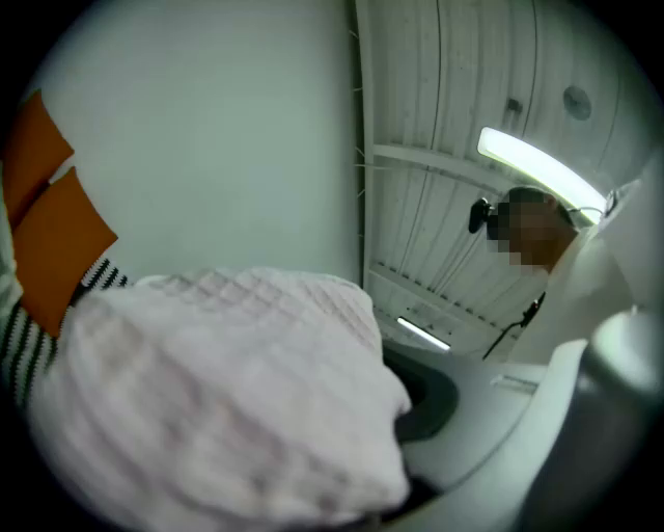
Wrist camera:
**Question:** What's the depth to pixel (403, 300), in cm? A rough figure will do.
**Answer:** 347 cm.

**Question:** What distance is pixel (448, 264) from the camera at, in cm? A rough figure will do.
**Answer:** 212 cm.

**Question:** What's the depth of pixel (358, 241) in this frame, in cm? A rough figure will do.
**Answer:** 276 cm.

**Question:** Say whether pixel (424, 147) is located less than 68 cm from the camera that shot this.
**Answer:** No.

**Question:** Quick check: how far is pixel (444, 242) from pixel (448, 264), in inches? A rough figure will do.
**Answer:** 16 in.

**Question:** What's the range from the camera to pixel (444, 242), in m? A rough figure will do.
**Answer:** 1.95 m.

